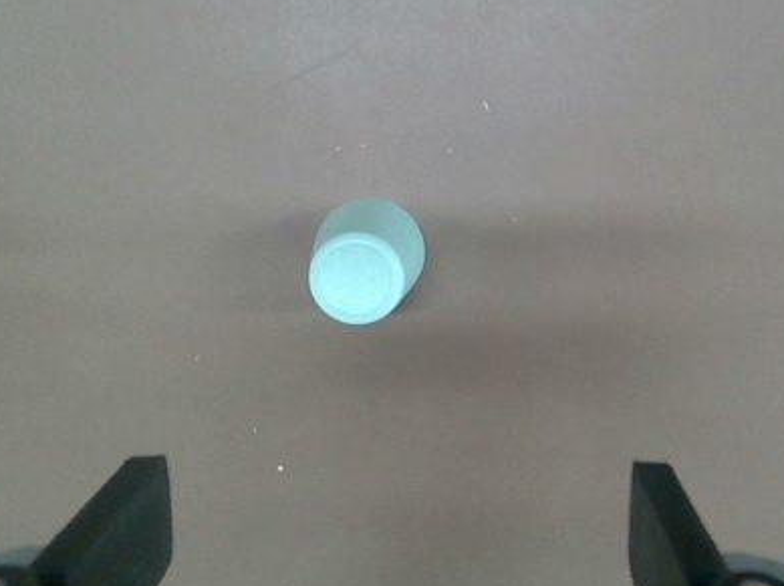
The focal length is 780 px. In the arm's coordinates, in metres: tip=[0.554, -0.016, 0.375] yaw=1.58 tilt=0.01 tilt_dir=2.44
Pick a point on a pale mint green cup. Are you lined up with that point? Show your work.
Pale mint green cup: at (367, 252)
Going straight down, the gripper lands at: (434, 225)
Offset right in the image ≈ -0.038 m
Offset up in the image ≈ -0.004 m
Image right, in the arm's axes = (cos(yaw), sin(yaw)) = (cos(1.58), sin(1.58)) = (-0.009, 1.000)
Image up, in the arm's axes = (-sin(yaw), cos(yaw)) = (-1.000, -0.009)
Move = offset right × image right + offset up × image up = -0.038 × (-0.009, 1.000) + (-0.004) × (-1.000, -0.009) = (0.004, -0.038) m
Goal = tip + move = (0.554, -0.016) + (0.004, -0.038) = (0.558, -0.054) m
Length of the move = √(0.004² + (-0.038)²) = 0.038 m
Lined up (within 0.02 m)? 0.038 ≥ 0.02, so no
